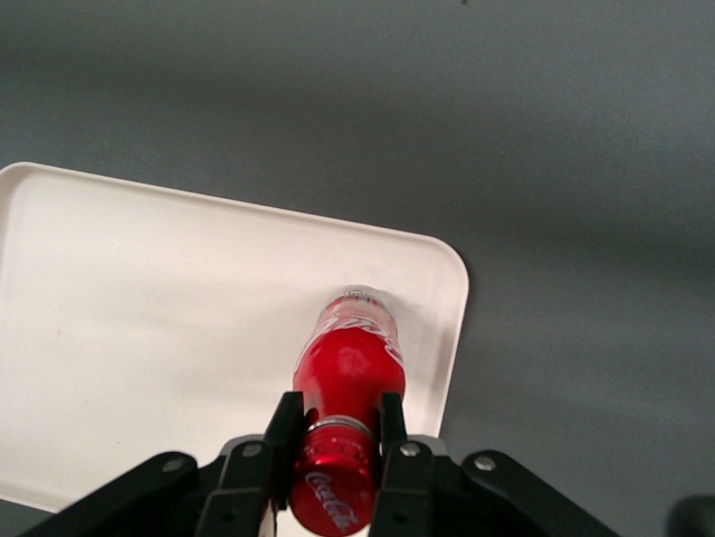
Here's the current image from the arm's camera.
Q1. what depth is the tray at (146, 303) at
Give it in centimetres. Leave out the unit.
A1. 32.4

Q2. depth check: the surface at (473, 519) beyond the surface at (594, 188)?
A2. no

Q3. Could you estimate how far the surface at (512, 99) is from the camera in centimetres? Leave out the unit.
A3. 29.6

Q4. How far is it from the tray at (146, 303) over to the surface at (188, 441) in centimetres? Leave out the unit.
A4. 10.9

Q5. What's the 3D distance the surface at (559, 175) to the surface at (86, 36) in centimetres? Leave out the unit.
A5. 36.3

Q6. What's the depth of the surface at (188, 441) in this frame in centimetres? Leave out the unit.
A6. 32.4

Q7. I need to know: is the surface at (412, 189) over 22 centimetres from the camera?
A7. yes

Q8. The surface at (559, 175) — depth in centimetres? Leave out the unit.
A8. 29.5

